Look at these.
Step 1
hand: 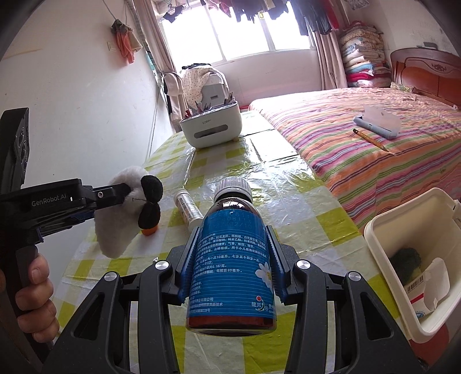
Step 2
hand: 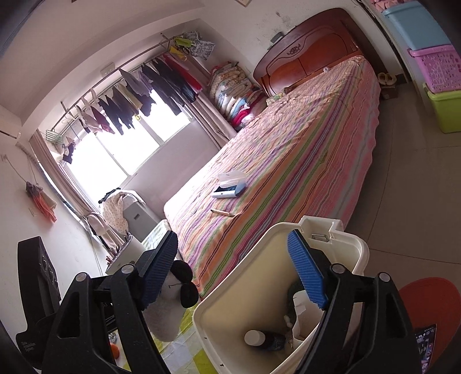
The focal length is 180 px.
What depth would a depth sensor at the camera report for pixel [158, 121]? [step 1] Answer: approximately 133.5 cm
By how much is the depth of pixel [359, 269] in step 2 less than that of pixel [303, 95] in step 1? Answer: 96.3 cm
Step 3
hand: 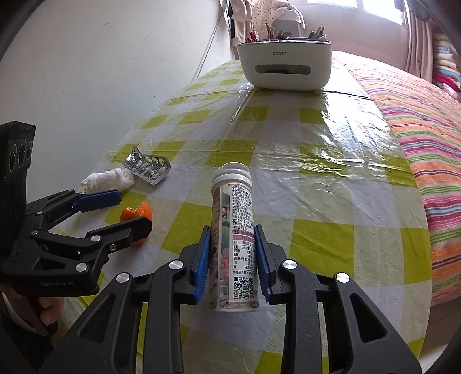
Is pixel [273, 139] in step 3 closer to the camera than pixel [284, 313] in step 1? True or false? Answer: false
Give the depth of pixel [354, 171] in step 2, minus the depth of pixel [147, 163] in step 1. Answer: -10.5 cm
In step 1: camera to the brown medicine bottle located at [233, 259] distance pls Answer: approximately 7.9 cm
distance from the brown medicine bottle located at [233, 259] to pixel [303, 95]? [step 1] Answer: approximately 134.5 cm
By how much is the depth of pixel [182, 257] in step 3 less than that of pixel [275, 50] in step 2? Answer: 156.2 cm
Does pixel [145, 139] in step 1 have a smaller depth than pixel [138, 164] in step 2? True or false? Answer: true
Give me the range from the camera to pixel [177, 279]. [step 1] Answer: approximately 7.2 cm
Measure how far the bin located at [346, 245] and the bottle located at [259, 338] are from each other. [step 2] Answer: approximately 20.2 cm
